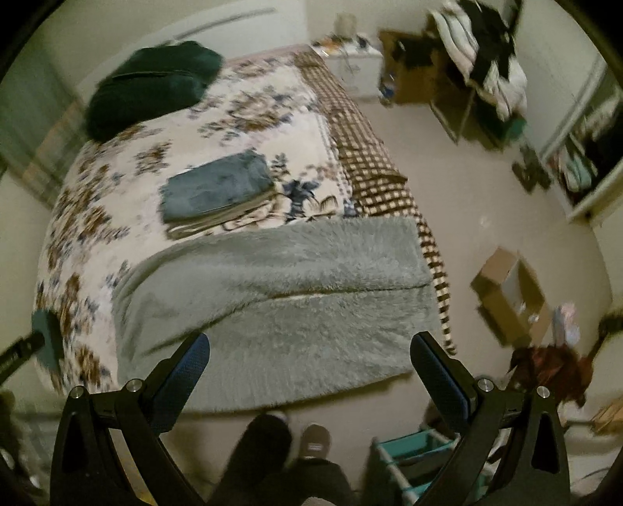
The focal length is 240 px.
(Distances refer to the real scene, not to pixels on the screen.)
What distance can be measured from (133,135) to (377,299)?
1205 millimetres

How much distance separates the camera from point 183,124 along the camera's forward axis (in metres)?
0.751

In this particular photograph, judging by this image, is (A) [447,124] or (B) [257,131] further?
(A) [447,124]

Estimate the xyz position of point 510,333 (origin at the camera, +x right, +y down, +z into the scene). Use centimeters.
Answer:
(93.8, 32.5, 79.1)

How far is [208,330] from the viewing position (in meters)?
0.468

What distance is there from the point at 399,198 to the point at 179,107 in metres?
1.067

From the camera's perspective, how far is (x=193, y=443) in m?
0.727

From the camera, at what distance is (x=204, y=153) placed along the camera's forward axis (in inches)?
26.13

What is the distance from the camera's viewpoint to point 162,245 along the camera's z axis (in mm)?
547

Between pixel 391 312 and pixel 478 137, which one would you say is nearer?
pixel 391 312

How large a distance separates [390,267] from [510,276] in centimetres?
81.5

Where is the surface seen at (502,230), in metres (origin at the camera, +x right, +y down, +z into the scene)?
(1.142, -0.200, 1.066)

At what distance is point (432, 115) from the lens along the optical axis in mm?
1418

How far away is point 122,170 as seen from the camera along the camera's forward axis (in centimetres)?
67.9

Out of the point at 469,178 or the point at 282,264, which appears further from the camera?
the point at 469,178

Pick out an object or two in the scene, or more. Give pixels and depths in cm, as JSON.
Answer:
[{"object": "checked sheet", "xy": [370, 167], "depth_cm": 57.5}]

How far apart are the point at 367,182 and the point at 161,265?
563mm

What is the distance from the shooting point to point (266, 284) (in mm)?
489
